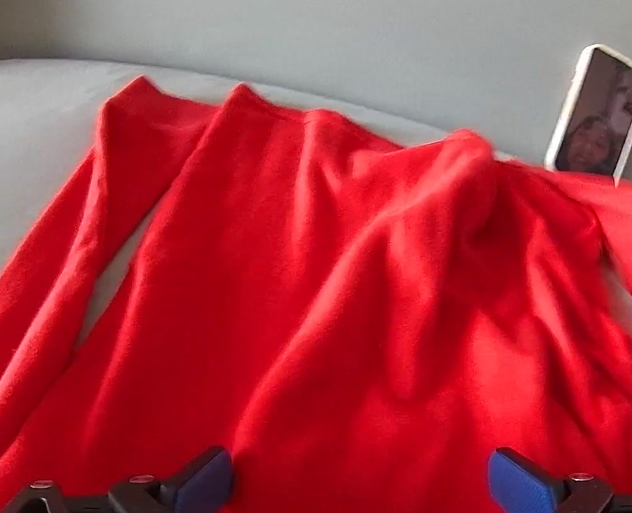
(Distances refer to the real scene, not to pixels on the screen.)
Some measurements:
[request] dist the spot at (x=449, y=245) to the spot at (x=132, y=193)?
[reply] 7.2 inches.
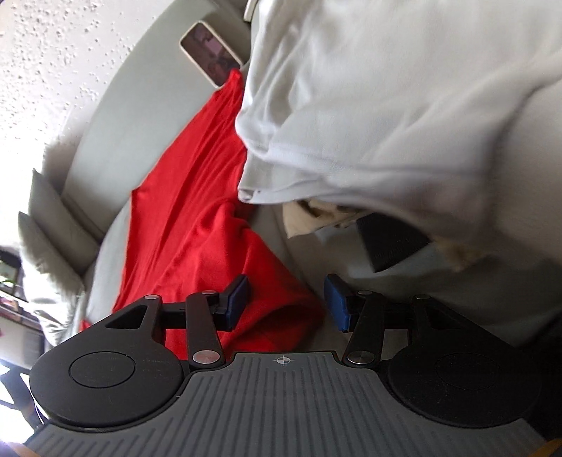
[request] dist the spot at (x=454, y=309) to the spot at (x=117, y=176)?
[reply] 33.6 inches.
